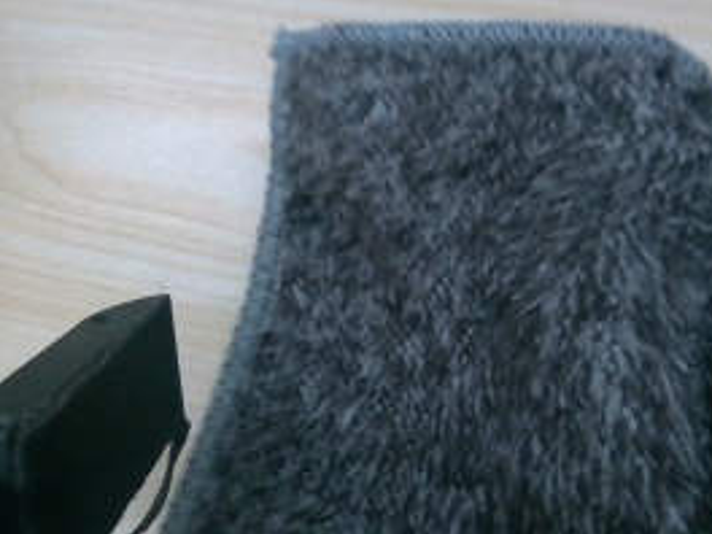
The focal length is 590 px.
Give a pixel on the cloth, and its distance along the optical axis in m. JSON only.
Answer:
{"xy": [527, 306], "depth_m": 0.096}

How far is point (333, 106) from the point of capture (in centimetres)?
12.3

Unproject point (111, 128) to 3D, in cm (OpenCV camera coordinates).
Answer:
(-6.2, -3.5, 15.4)

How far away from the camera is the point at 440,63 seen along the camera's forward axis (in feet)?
0.403

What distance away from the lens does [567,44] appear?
4.74 inches

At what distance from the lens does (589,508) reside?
8.4cm

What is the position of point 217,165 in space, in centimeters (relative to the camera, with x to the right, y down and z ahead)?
(-3.4, -2.5, 14.7)

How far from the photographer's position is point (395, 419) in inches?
3.71

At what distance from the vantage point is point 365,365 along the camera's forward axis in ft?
0.320

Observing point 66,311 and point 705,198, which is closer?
point 705,198

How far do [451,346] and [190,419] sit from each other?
0.051m

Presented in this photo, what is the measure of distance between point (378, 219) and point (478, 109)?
0.032 m

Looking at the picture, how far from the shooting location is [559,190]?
0.348ft

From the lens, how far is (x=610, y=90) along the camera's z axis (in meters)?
0.114

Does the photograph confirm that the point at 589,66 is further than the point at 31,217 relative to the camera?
No

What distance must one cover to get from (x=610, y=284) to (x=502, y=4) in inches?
3.68

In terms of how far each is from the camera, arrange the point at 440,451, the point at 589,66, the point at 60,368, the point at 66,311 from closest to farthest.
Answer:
1. the point at 60,368
2. the point at 440,451
3. the point at 589,66
4. the point at 66,311

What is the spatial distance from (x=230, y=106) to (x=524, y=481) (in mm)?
114
